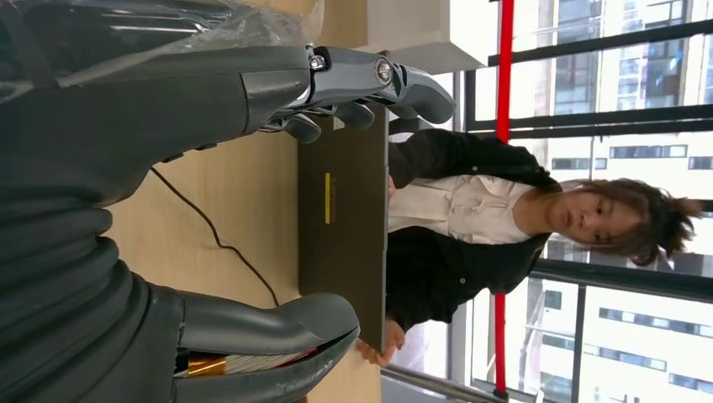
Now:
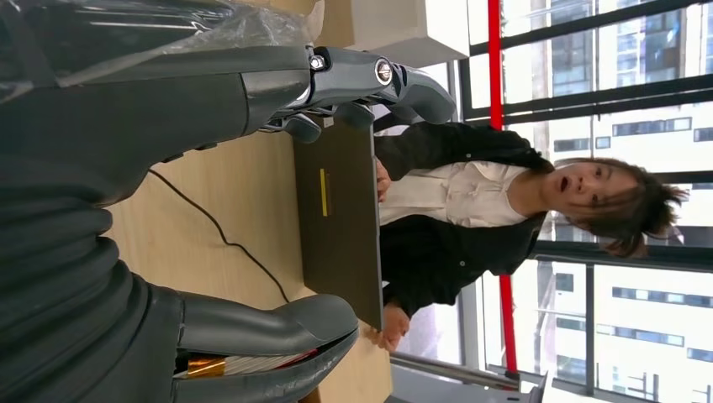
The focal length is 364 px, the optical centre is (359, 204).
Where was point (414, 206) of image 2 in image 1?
[416, 217]
